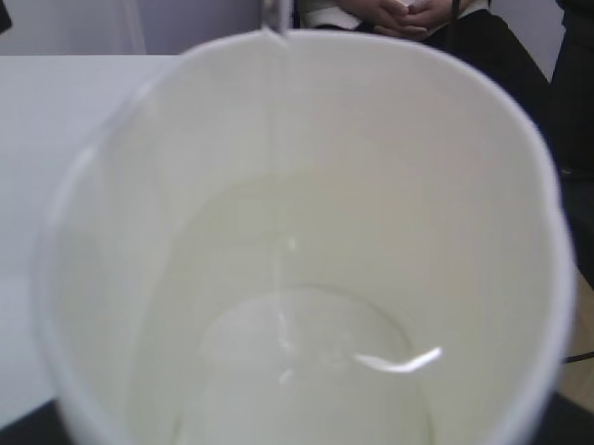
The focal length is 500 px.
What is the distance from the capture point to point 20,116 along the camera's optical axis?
0.515 meters

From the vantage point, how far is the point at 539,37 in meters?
1.469

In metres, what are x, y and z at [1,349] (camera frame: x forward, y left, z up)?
(0.292, 0.168, -0.072)

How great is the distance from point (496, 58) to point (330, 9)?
444mm

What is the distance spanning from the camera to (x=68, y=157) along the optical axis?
1.493ft

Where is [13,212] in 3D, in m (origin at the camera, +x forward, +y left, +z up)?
(0.391, 0.218, 0.008)

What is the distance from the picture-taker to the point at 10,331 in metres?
0.301

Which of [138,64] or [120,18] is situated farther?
[120,18]

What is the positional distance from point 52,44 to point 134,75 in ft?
1.828

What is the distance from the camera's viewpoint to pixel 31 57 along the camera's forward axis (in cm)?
63.6

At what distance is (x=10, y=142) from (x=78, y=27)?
0.732m

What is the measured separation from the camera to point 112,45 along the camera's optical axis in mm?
1218

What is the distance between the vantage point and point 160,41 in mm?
1424

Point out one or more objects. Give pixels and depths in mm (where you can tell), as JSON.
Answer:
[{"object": "dark chair", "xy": [592, 83], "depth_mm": 366}, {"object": "seated person", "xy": [397, 1], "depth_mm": 1061}, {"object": "paper cup", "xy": [397, 206]}, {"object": "thin stream", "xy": [274, 165]}]

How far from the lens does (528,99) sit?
116.2 cm

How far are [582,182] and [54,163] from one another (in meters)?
0.442

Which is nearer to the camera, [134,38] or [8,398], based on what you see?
[8,398]
